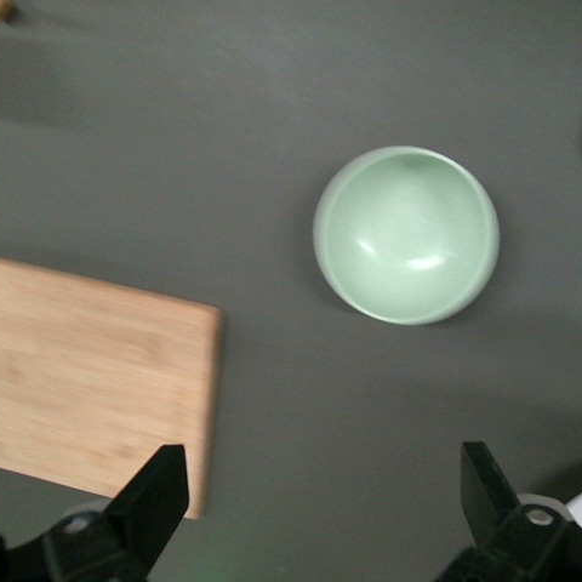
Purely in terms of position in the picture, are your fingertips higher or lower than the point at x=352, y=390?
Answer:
The fingertips are lower in the picture.
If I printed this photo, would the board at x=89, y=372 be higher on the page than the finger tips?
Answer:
Yes.
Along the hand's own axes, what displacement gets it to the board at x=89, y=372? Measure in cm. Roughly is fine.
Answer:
Move 26 cm to the left, 4 cm down and 31 cm forward.
